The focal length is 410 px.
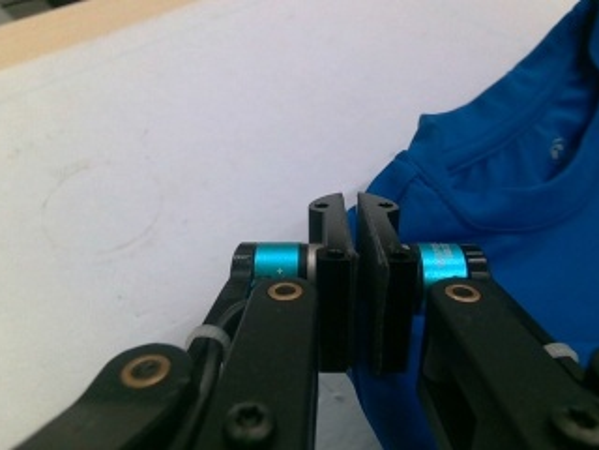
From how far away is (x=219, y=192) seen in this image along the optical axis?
0.193m

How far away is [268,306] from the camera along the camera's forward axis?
7.2 cm

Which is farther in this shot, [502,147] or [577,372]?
[502,147]

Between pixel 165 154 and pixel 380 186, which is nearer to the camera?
pixel 380 186

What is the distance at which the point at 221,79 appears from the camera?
0.241 meters

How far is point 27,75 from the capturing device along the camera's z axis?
23.4 cm

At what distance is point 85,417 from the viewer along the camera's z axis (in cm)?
5.1

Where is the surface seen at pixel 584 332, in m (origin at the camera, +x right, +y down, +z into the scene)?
(0.114, 0.043, 0.156)

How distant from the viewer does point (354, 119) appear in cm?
22.8

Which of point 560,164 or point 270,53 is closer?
point 560,164

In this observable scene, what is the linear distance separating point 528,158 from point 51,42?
28.1 centimetres

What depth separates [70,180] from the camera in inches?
7.58

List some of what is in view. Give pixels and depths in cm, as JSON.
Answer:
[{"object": "collar", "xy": [564, 149], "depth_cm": 19.5}]

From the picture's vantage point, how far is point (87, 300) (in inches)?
6.28

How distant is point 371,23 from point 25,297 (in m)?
0.265

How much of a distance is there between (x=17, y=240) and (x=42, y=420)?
0.076m

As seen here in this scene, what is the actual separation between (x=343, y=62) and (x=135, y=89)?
0.126m

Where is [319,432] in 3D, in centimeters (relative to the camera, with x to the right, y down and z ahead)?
(0.7, 7.0, 13.7)
